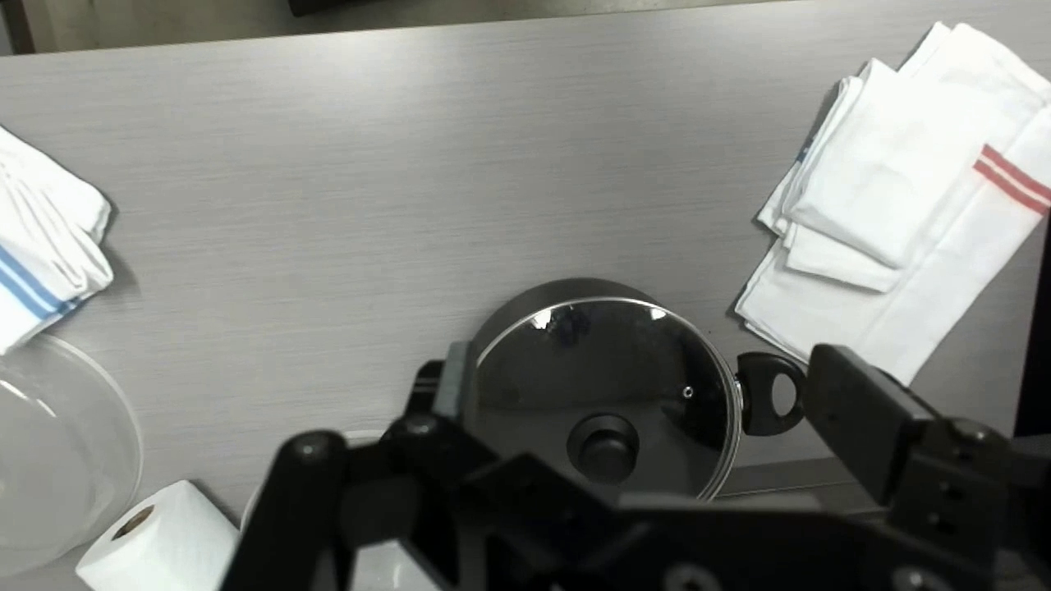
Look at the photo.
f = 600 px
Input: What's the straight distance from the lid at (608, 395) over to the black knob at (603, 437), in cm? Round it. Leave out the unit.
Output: 4
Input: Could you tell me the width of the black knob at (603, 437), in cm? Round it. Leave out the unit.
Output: 6
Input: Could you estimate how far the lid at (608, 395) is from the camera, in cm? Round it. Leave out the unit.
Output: 51
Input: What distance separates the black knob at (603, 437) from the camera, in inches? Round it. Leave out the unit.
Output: 19
